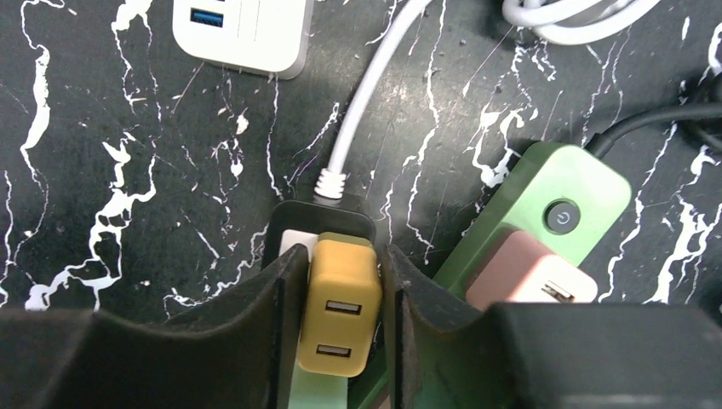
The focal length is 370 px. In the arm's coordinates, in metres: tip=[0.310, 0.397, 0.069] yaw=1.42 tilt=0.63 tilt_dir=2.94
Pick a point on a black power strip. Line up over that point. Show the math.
Black power strip: pixel (319, 215)
Where the gripper would land: (342, 252)
Offset right in the image ≈ -0.010 m
Offset up in the image ≈ 0.011 m
Image right, in the arm's axes = (cos(yaw), sin(yaw)) = (cos(1.42), sin(1.42)) = (0.150, 0.989)
Image up, in the arm's axes = (-sin(yaw), cos(yaw)) = (-0.989, 0.150)
Move = offset right × image right + offset up × image up = -0.010 × (0.150, 0.989) + 0.011 × (-0.989, 0.150) = (-0.012, -0.008) m
New position = tip + move = (0.310, 0.397) + (-0.012, -0.008) = (0.298, 0.389) m
Distance to move = √((-0.012)² + (-0.008)²) = 0.014 m
Lined up before the move (within 0.02 m)? 0.014 < 0.02, so yes
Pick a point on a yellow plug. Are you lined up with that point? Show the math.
Yellow plug: pixel (340, 315)
Where the gripper would land: (342, 252)
Offset right in the image ≈ -0.001 m
Offset up in the image ≈ -0.012 m
Image right, in the arm's axes = (cos(yaw), sin(yaw)) = (cos(1.42), sin(1.42)) = (0.150, 0.989)
Image up, in the arm's axes = (-sin(yaw), cos(yaw)) = (-0.989, 0.150)
Move = offset right × image right + offset up × image up = -0.001 × (0.150, 0.989) + (-0.012) × (-0.989, 0.150) = (0.012, -0.003) m
New position = tip + move = (0.310, 0.397) + (0.012, -0.003) = (0.322, 0.394) m
Distance to move = √(0.012² + (-0.003)²) = 0.012 m
Lined up (within 0.02 m)? 0.012 < 0.02, so yes
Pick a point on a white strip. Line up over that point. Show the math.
White strip: pixel (243, 30)
Where the gripper would land: (342, 252)
Offset right in the image ≈ -0.043 m
Offset up in the image ≈ 0.092 m
Image right, in the arm's axes = (cos(yaw), sin(yaw)) = (cos(1.42), sin(1.42)) = (0.150, 0.989)
Image up, in the arm's axes = (-sin(yaw), cos(yaw)) = (-0.989, 0.150)
Move = offset right × image right + offset up × image up = -0.043 × (0.150, 0.989) + 0.092 × (-0.989, 0.150) = (-0.097, -0.029) m
New position = tip + move = (0.310, 0.397) + (-0.097, -0.029) = (0.213, 0.368) m
Distance to move = √((-0.097)² + (-0.029)²) = 0.101 m
Lined up before the move (within 0.02 m)? 0.101 ≥ 0.02, so no
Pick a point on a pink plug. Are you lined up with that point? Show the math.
Pink plug: pixel (528, 273)
Where the gripper would land: (342, 252)
Offset right in the image ≈ 0.066 m
Offset up in the image ≈ -0.001 m
Image right, in the arm's axes = (cos(yaw), sin(yaw)) = (cos(1.42), sin(1.42)) = (0.150, 0.989)
Image up, in the arm's axes = (-sin(yaw), cos(yaw)) = (-0.989, 0.150)
Move = offset right × image right + offset up × image up = 0.066 × (0.150, 0.989) + (-0.001) × (-0.989, 0.150) = (0.011, 0.065) m
New position = tip + move = (0.310, 0.397) + (0.011, 0.065) = (0.321, 0.462) m
Distance to move = √(0.011² + 0.065²) = 0.066 m
Lined up (within 0.02 m)? 0.066 ≥ 0.02, so no
